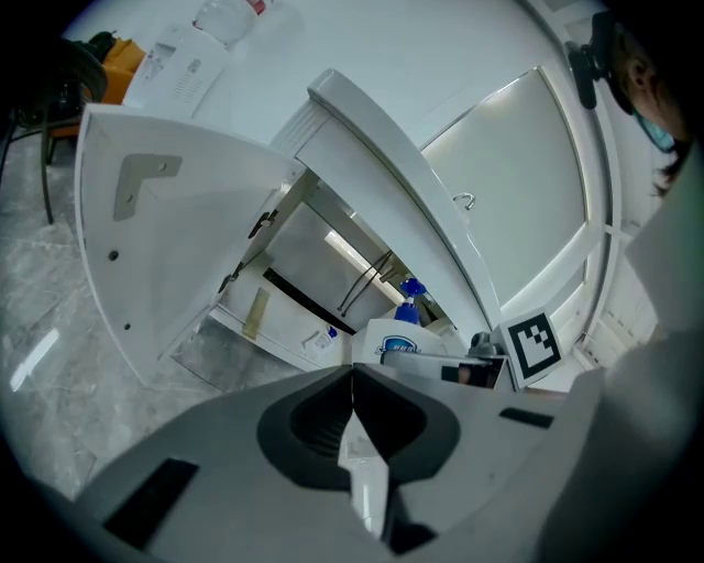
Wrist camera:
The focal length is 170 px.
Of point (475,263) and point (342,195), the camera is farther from point (475,263).
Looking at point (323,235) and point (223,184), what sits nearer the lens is point (223,184).
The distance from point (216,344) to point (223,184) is 25.2 in.
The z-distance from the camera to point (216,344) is 19.6 in.
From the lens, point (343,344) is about 28.5 in away.
